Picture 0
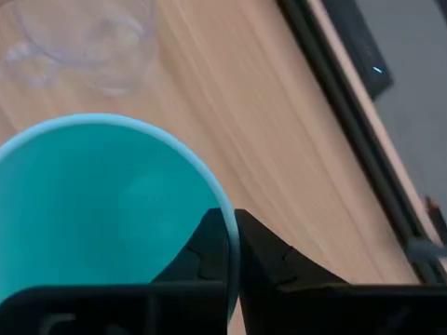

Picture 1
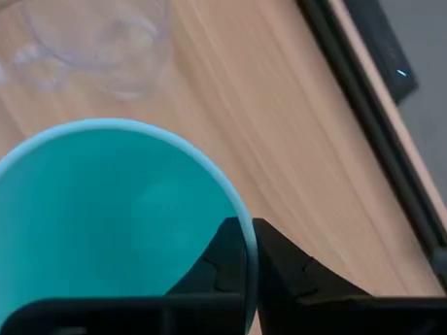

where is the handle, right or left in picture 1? Left
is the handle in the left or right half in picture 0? Left
